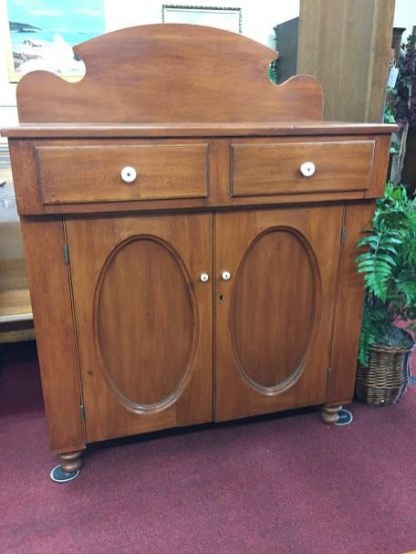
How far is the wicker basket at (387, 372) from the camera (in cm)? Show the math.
Endpoints: (384, 346), (384, 406)
Real size: about 20.1 cm
Apparent size = 406 - 346 = 60 px
Focal length: about 460 px
Distance from the camera = focal length * real size / apparent size = 460 * 20.1 / 60 = 154.1 cm
